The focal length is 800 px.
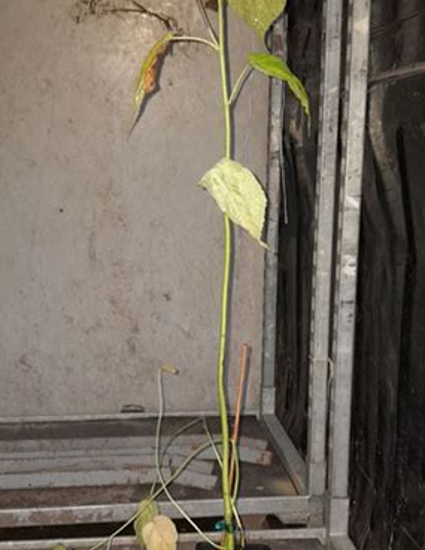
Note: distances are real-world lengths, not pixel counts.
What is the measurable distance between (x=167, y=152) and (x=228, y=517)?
1.62m

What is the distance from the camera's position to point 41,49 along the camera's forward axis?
8.66 ft

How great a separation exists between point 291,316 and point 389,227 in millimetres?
927

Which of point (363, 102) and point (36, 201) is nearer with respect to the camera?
point (363, 102)

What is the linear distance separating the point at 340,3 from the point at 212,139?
1.03m

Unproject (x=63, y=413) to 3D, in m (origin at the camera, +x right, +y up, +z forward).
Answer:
(-0.53, -0.49, 2.83)

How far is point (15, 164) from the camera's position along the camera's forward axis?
2.69m

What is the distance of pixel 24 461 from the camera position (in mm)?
2304

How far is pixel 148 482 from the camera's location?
7.39 feet

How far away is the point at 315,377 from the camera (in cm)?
185

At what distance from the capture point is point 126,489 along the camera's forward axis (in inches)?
88.2

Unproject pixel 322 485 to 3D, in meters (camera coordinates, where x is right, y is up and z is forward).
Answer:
(0.27, -0.51, 1.94)

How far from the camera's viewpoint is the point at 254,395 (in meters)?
2.83

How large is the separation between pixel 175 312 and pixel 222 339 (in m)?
1.48

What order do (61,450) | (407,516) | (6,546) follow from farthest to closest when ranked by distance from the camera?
(61,450)
(6,546)
(407,516)

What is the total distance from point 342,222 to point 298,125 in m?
0.78

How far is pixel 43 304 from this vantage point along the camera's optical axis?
277 centimetres

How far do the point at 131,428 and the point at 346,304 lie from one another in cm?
127

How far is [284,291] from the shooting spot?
8.44 feet

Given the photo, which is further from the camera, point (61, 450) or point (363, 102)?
point (61, 450)

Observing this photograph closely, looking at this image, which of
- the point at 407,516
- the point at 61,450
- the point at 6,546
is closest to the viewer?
the point at 407,516

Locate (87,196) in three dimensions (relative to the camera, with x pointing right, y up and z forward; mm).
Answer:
(-422, 265, 2732)
